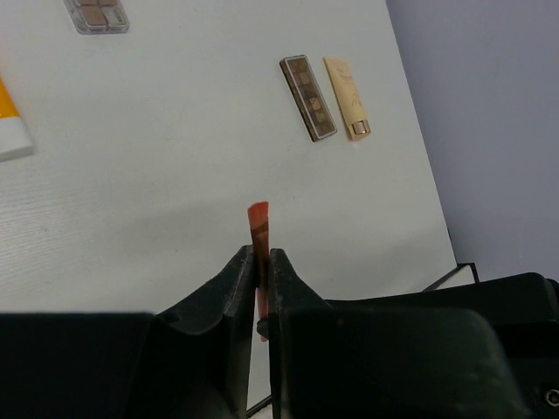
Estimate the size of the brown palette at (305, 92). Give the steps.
True span: about 12.6 cm
Opposite edges: (291, 57), (325, 137)
Span in the image = sqrt((325 - 291)^2 + (137 - 57)^2) = 87 px
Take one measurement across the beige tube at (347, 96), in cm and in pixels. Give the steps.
True span: about 3.3 cm
Opposite edges: (337, 100), (357, 93)
Span in the image = sqrt((357 - 337)^2 + (100 - 93)^2) = 21 px
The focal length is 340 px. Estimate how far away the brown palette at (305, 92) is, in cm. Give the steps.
Distance = focal length * true span / span in the image = 340 * 12.6 / 87 = 49.2 cm
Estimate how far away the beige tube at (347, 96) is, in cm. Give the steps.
Distance = focal length * true span / span in the image = 340 * 3.3 / 21 = 53.4 cm
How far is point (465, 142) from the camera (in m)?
0.713
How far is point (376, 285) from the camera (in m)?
0.543
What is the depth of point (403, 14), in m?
0.757
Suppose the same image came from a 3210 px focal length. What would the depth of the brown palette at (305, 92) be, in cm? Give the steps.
Distance = focal length * true span / span in the image = 3210 * 12.6 / 87 = 464.9 cm
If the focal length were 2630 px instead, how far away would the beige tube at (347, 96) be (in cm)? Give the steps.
Distance = focal length * true span / span in the image = 2630 * 3.3 / 21 = 413.3 cm
